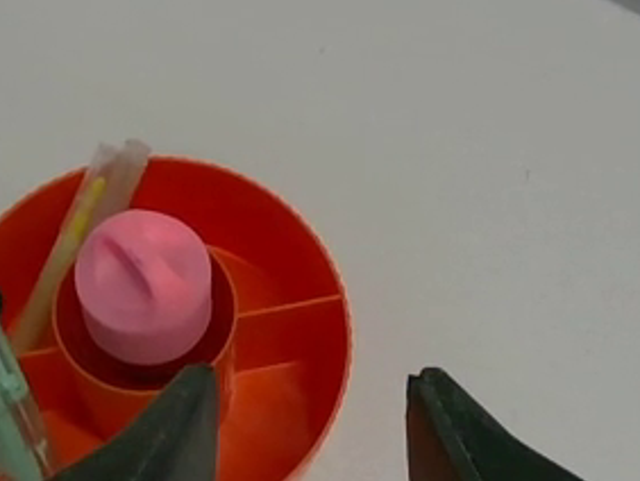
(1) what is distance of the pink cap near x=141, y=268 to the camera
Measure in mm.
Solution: 264 millimeters.
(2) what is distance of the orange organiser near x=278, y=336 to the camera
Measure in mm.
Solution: 353 millimeters.
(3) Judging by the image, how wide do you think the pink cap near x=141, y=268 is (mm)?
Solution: 40 millimeters.
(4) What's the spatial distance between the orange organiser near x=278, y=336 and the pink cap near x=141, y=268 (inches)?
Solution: 3.9 inches.
